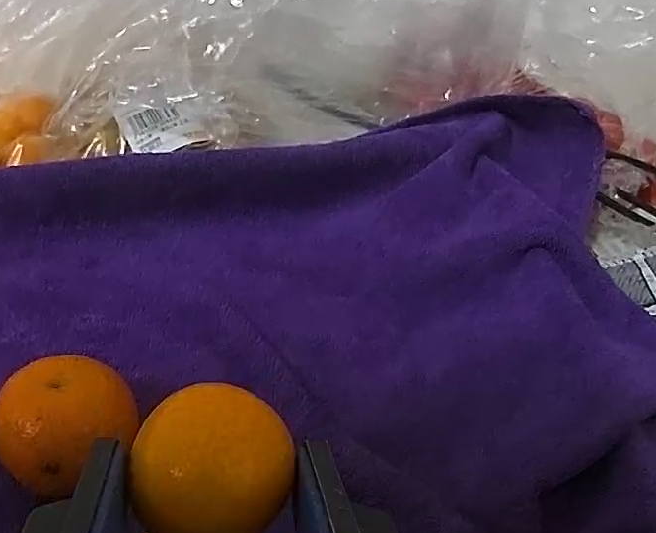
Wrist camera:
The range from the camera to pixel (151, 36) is 26.6 cm.
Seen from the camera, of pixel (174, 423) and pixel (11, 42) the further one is pixel (11, 42).
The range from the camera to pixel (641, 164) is 28.1 cm.
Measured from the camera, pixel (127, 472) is 10.3 cm away.
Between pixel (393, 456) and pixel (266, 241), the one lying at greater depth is pixel (266, 241).
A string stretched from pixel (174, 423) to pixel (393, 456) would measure 7.8 cm.
